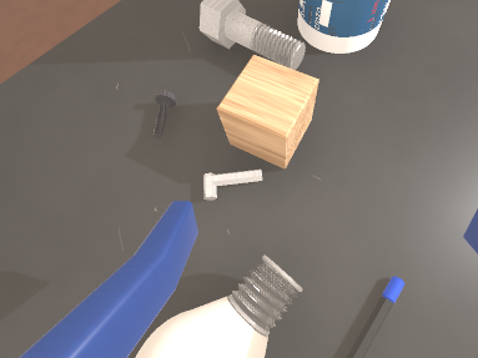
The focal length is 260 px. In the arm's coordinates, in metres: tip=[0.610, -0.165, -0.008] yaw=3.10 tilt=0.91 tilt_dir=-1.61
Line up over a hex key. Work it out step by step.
Hex key: pixel (227, 180)
Spot straight below the gripper: (312, 241)
Error right in the picture ≈ -0.054 m
Error up in the picture ≈ 0.037 m
Picture right, in the arm's axes = (cos(yaw), sin(yaw)) = (cos(3.10), sin(3.10)) = (-0.999, 0.042)
Picture up, in the arm's axes = (-sin(yaw), cos(yaw)) = (-0.042, -0.999)
Move = error right · picture right + error up · picture up = -0.054 · (-0.999, 0.042) + 0.037 · (-0.042, -0.999) = (0.052, -0.039) m
Goal = tip + move = (0.610, -0.165) + (0.052, -0.039) = (0.662, -0.204) m
Distance to move = √(0.052² + (-0.039)²) = 0.065 m
Lined up already (within 0.02 m)? 0.065 ≥ 0.02, so no
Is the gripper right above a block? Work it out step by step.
Block: pixel (268, 110)
Spot straight below the gripper: (312, 241)
Error right in the picture ≈ -0.026 m
Error up in the picture ≈ 0.064 m
Picture right, in the arm's axes = (cos(yaw), sin(yaw)) = (cos(3.10), sin(3.10)) = (-0.999, 0.042)
Picture up, in the arm's axes = (-sin(yaw), cos(yaw)) = (-0.042, -0.999)
Move = error right · picture right + error up · picture up = -0.026 · (-0.999, 0.042) + 0.064 · (-0.042, -0.999) = (0.023, -0.065) m
Goal = tip + move = (0.610, -0.165) + (0.023, -0.065) = (0.633, -0.230) m
Distance to move = √(0.023² + (-0.065)²) = 0.069 m
Lined up (within 0.02 m)? 0.069 ≥ 0.02, so no
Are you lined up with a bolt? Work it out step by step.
Bolt: pixel (246, 30)
Spot straight below the gripper: (312, 241)
Error right in the picture ≈ -0.045 m
Error up in the picture ≈ 0.146 m
Picture right, in the arm's axes = (cos(yaw), sin(yaw)) = (cos(3.10), sin(3.10)) = (-0.999, 0.042)
Picture up, in the arm's axes = (-sin(yaw), cos(yaw)) = (-0.042, -0.999)
Move = error right · picture right + error up · picture up = -0.045 · (-0.999, 0.042) + 0.146 · (-0.042, -0.999) = (0.039, -0.148) m
Goal = tip + move = (0.610, -0.165) + (0.039, -0.148) = (0.649, -0.313) m
Distance to move = √(0.039² + (-0.148)²) = 0.153 m
Lined up (within 0.02 m)? 0.153 ≥ 0.02, so no
